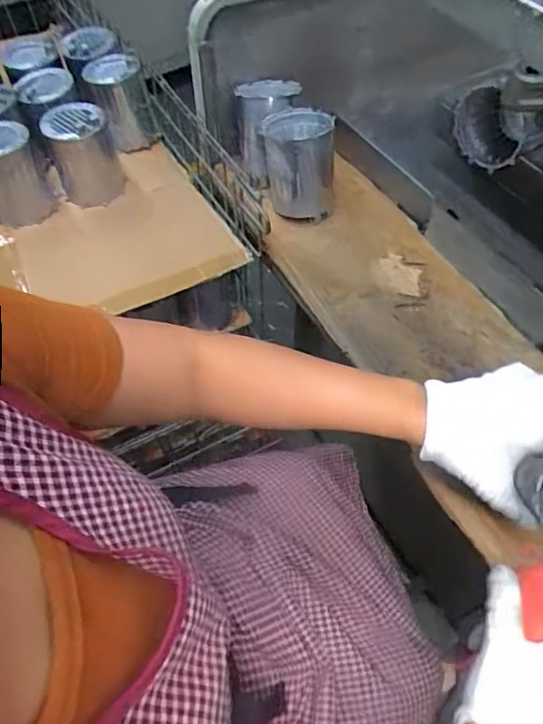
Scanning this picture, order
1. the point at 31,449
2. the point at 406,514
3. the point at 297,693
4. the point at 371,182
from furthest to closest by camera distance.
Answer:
the point at 406,514, the point at 371,182, the point at 297,693, the point at 31,449

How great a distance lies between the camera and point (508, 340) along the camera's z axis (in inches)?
24.91

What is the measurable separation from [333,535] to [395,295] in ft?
1.030

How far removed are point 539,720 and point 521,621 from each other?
6.3 cm

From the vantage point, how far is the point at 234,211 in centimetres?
76.5

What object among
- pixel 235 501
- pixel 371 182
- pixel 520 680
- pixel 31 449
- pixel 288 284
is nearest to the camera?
pixel 31 449

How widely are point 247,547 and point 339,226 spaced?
446mm

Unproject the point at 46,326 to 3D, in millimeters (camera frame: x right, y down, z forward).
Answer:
(-147, -23, 349)

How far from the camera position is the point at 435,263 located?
722 millimetres

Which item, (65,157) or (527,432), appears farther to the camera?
(65,157)

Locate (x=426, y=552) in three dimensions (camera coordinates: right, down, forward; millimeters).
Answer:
(322, 397, 1112)

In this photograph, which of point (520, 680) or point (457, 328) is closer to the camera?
point (520, 680)

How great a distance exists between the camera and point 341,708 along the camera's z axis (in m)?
0.532

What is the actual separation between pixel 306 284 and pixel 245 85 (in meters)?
0.309

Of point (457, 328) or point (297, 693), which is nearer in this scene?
point (297, 693)

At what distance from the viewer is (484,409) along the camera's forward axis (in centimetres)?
45.5

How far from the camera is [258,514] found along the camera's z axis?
624 mm

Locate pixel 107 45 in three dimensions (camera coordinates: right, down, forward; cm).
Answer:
(-25.1, -48.3, 81.5)

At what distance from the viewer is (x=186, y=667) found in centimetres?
30.2

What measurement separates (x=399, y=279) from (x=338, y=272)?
80mm

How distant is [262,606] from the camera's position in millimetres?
558

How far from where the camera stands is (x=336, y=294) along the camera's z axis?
67.7 cm

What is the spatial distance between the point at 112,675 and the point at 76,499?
0.095 metres
